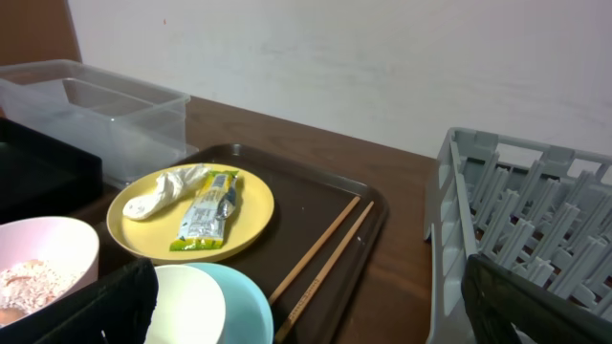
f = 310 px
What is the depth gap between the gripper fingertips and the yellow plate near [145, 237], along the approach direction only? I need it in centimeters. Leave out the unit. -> 20.0
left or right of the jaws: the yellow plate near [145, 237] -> left
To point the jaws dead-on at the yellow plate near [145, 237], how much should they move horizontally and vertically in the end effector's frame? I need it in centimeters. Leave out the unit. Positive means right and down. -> -17.1, 13.3
